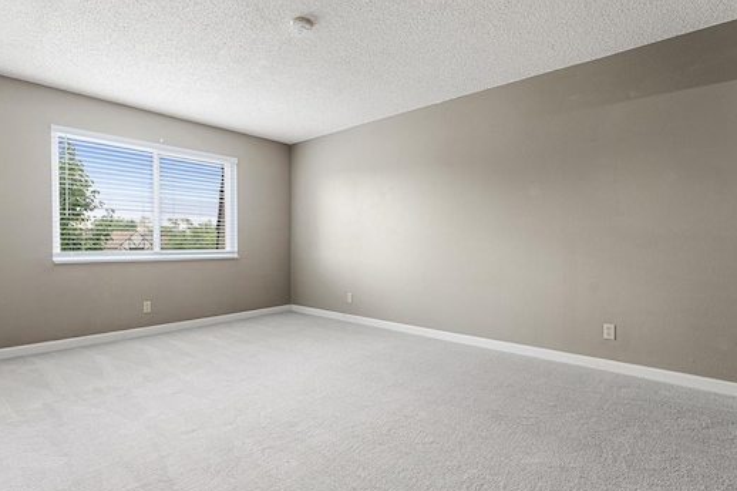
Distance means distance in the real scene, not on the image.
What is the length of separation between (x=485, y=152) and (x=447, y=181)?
0.49 m

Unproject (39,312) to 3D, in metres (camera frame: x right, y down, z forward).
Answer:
(-3.10, 0.63, 3.57)

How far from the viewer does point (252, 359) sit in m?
3.40

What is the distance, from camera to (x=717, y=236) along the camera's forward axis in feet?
8.97

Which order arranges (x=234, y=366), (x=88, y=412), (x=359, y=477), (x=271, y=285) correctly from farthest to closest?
(x=271, y=285)
(x=234, y=366)
(x=88, y=412)
(x=359, y=477)

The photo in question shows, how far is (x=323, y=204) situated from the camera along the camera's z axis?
5.44 m

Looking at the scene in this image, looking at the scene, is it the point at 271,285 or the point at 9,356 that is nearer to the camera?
the point at 9,356

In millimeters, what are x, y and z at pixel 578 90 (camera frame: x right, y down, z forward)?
(1771, -1308, 3337)

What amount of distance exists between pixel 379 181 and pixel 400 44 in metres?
1.99

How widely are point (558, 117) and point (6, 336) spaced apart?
527cm

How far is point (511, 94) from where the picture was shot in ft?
12.2

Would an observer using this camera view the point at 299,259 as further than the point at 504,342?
Yes

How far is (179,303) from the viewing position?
4598 mm

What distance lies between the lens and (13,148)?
346 cm

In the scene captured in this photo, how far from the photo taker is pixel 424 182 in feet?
14.3

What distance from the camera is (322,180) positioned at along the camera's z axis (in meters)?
5.46

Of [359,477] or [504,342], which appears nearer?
[359,477]

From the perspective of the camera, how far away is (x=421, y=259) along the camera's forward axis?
437 centimetres

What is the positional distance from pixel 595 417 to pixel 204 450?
2195 millimetres

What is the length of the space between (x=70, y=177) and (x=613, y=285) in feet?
16.8

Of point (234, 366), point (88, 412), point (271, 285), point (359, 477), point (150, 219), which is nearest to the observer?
point (359, 477)

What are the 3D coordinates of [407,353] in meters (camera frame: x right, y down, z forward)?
(0.36, 1.02, 3.62)

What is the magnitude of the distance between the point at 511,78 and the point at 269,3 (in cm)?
226
